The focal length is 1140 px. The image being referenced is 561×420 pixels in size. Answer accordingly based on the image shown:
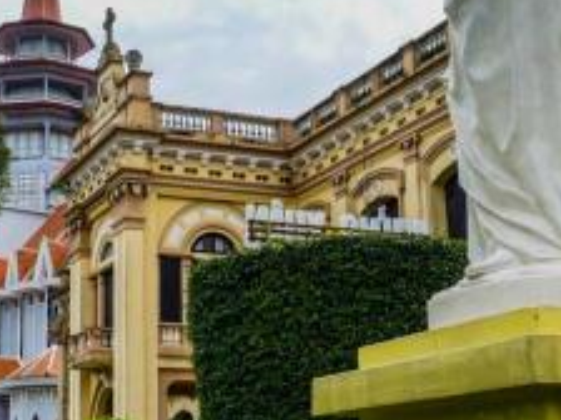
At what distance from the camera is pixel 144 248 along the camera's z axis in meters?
24.6

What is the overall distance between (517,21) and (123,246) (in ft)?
71.2

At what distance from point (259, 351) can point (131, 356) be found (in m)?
11.2

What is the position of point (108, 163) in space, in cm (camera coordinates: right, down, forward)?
(-395, -107, 2602)

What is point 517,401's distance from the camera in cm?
285

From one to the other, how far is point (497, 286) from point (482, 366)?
0.46 m

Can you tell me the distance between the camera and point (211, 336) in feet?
48.5

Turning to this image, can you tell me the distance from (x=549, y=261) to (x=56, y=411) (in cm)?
3475

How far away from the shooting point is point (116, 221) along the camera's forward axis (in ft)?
82.8

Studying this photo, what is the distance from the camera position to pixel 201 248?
25.3m

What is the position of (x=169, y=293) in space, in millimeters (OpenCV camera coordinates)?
(-2464, 1849, 25059)

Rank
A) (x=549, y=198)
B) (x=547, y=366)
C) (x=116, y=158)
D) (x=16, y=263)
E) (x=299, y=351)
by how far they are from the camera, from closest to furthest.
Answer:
(x=547, y=366), (x=549, y=198), (x=299, y=351), (x=116, y=158), (x=16, y=263)

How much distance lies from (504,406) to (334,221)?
2064cm

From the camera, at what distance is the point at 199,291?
49.8ft

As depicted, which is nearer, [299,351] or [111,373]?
[299,351]

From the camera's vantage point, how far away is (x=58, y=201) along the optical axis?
167 ft

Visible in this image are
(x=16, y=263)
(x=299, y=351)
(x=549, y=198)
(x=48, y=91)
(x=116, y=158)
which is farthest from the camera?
(x=48, y=91)

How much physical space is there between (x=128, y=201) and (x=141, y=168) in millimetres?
761

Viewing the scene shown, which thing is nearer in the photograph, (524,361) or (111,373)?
(524,361)

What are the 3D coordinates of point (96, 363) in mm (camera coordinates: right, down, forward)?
(-4335, 3621, 26679)

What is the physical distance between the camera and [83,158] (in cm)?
2770

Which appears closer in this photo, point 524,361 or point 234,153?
point 524,361

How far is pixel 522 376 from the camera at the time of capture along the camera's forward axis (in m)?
2.69
